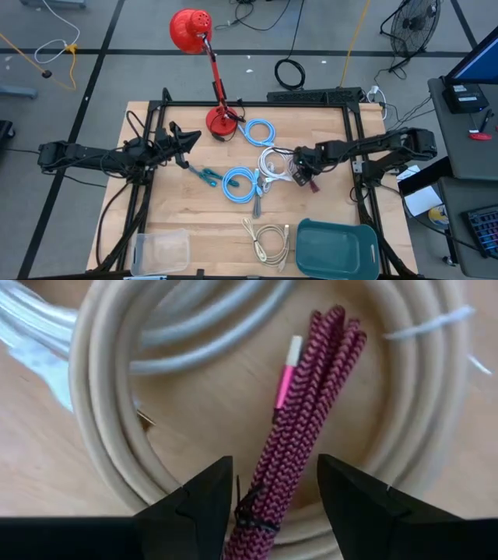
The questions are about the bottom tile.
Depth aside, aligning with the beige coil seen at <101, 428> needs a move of 7 cm to the left and 2 cm up.
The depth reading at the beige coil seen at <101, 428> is 10 cm.
